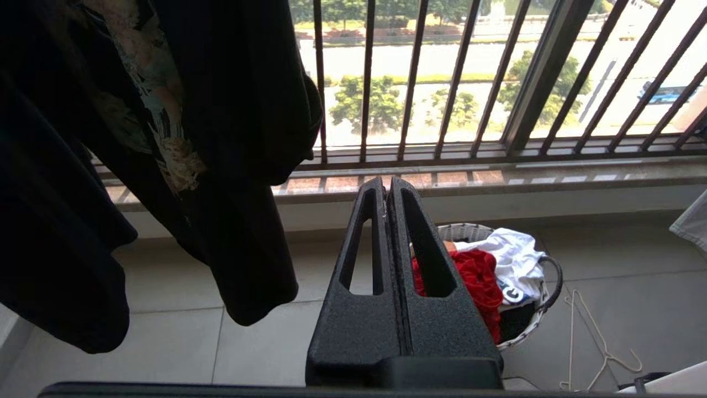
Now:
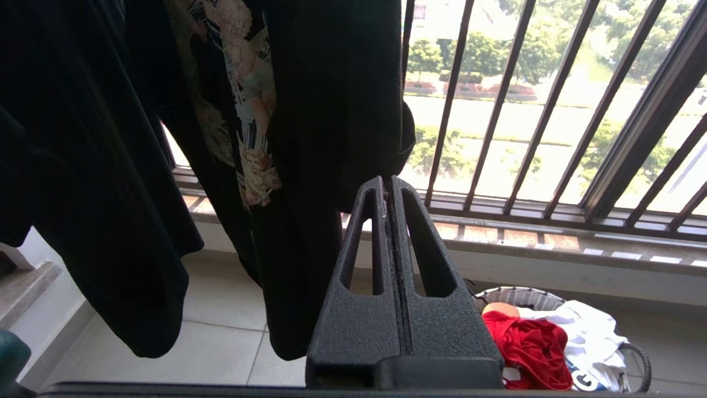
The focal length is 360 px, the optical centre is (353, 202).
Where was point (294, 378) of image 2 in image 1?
[261, 343]
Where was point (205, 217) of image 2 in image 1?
[138, 205]
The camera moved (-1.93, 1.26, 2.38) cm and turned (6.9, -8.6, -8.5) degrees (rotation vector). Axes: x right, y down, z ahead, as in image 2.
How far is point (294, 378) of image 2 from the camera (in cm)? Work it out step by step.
Match in image 1: (261, 343)
Lens distortion: small
With the camera's turn undone = (261, 343) rotated by (-6.9, 8.6, 8.5) degrees = (290, 378)
Parallax in x = 290 − 294 = -4 px, too small to triangulate
Depth by eye ≈ 111.1 cm
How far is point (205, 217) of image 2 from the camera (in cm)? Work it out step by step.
Match in image 1: (138, 205)
Lens distortion: small
With the camera's turn undone = (138, 205) rotated by (-6.9, 8.6, 8.5) degrees = (204, 221)
Parallax in y = 221 − 217 = 4 px, too small to triangulate
Depth by eye ≈ 122.8 cm
